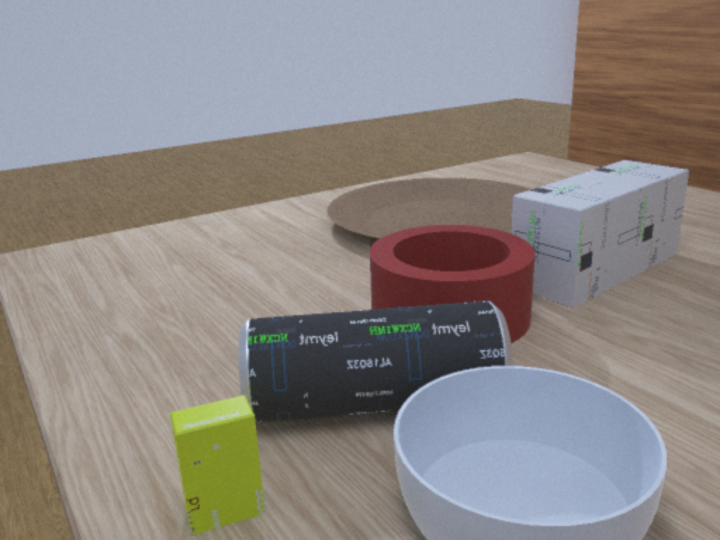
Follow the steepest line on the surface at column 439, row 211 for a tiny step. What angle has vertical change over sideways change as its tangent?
roughly 0 degrees
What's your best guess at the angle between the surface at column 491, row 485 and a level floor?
roughly 0 degrees
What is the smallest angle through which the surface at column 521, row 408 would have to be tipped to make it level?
roughly 78 degrees
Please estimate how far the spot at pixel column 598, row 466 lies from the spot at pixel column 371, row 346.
roughly 4.6 inches
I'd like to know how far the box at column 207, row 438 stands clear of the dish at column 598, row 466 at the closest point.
roughly 2.2 inches
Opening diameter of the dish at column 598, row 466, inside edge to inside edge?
roughly 4.0 inches
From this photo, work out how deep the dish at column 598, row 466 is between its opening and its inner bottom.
roughly 1.4 inches
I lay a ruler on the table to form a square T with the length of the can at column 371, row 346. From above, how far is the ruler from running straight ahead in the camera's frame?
roughly 5 degrees
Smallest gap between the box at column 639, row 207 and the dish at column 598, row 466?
roughly 6.1 inches
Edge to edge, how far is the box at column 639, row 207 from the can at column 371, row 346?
roughly 4.3 inches
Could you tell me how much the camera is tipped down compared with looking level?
roughly 22 degrees
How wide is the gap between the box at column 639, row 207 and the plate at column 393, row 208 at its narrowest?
roughly 1.5 inches
